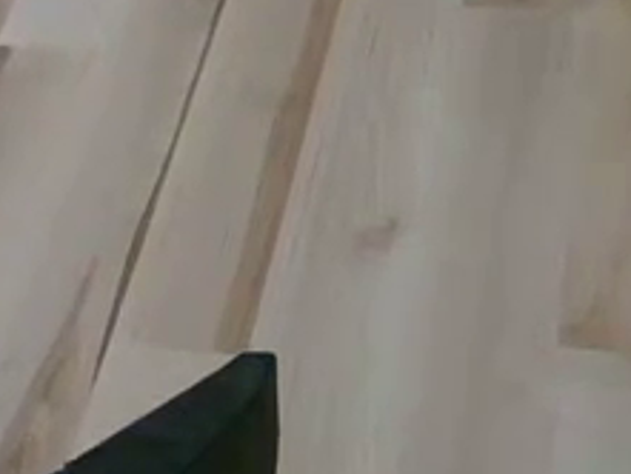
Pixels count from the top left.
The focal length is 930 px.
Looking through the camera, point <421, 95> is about 11.8 in away.
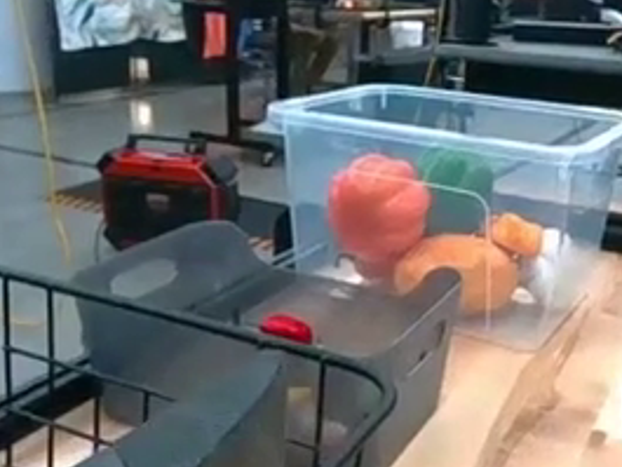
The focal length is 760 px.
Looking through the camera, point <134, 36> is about 243.2 in away.
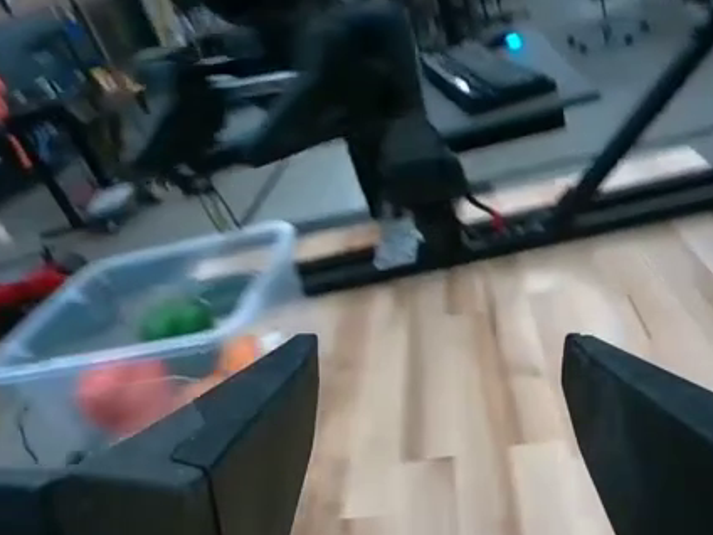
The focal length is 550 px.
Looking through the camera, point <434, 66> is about 45.7 in away.
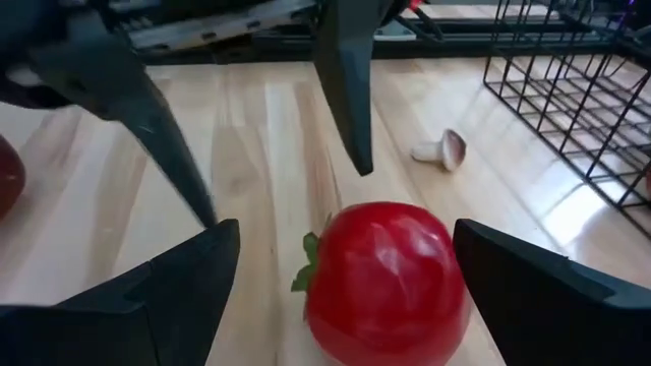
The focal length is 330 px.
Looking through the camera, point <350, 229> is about 4.8 in away.
